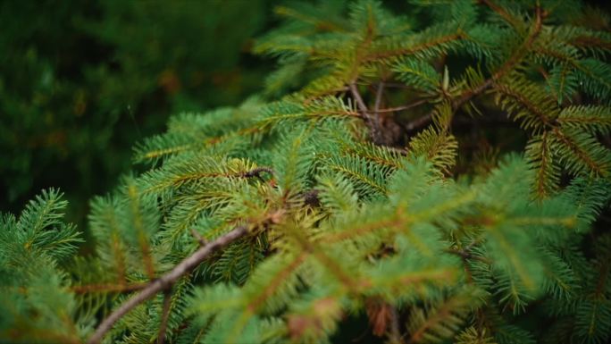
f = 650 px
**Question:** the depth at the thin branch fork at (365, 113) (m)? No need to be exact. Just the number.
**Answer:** 0.55

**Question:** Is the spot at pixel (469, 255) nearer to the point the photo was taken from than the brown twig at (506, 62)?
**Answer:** yes

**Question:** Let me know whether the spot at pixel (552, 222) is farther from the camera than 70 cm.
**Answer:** no

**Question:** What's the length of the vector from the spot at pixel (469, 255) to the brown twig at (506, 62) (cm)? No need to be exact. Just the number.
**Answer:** 18

